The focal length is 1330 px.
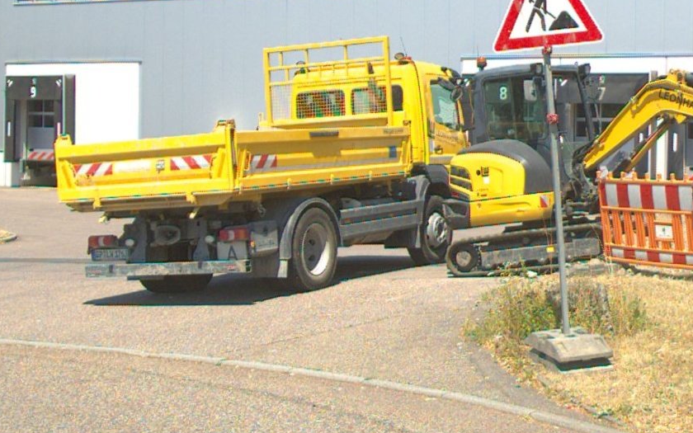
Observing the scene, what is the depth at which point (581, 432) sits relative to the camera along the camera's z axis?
7740 mm

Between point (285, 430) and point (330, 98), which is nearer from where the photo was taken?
point (285, 430)

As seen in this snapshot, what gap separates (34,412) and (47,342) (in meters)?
4.80

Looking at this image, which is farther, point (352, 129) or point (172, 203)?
point (352, 129)

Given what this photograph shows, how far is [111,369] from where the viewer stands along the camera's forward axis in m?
11.4

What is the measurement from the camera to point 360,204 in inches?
674

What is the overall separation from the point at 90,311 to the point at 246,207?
2.14 meters

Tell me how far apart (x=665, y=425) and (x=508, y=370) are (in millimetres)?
2350

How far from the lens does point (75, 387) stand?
1029 centimetres

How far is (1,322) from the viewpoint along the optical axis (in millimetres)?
15214

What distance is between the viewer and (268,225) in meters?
15.3

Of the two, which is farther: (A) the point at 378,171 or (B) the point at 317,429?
(A) the point at 378,171

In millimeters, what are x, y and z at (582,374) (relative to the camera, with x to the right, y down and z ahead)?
(1604, 1026, 8993)

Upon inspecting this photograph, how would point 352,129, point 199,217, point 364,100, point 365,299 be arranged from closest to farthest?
point 365,299 → point 199,217 → point 352,129 → point 364,100

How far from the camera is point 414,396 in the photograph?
931 centimetres

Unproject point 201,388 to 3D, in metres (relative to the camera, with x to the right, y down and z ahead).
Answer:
(-1.04, 1.19, 10.01)

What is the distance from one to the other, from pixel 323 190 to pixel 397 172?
1.02 meters

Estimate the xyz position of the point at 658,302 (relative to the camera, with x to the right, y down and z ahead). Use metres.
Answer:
(2.95, 0.78, 12.44)

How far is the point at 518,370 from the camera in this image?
31.7ft

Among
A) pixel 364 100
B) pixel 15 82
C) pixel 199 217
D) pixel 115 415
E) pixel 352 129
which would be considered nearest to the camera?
pixel 115 415

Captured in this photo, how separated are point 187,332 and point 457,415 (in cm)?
552

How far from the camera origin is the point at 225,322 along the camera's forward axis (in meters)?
13.9

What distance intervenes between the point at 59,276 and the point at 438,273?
21.1 feet
